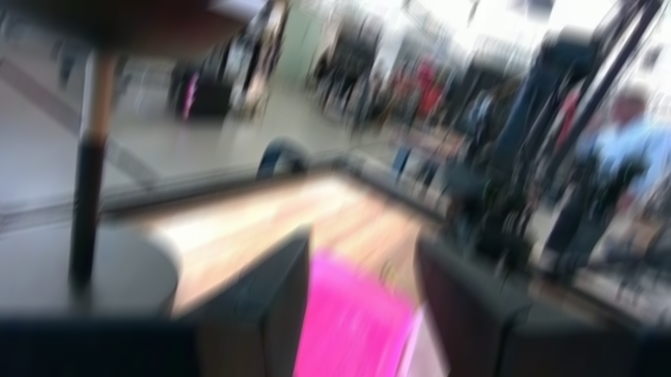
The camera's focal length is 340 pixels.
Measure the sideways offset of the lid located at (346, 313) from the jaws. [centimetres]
Left 0.1 cm.
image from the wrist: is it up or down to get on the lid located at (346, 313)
Down.
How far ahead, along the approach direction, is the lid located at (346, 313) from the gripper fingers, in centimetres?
22.1 cm.
